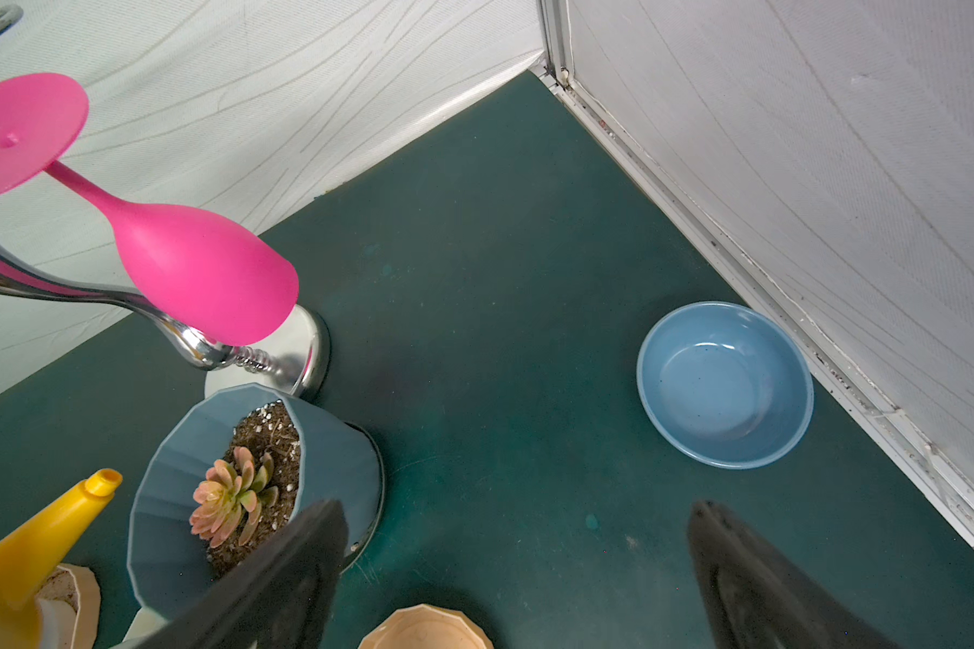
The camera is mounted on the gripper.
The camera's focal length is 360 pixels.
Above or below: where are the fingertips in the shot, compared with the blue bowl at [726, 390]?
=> below
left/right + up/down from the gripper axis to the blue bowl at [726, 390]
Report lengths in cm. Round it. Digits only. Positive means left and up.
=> -18, -10
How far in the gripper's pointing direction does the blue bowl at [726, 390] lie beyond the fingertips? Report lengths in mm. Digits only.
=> 189
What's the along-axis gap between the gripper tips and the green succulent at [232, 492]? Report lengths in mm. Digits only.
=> 121
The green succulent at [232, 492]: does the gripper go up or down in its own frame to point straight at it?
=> down
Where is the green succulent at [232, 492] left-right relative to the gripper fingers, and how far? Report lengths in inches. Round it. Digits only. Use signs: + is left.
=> 8
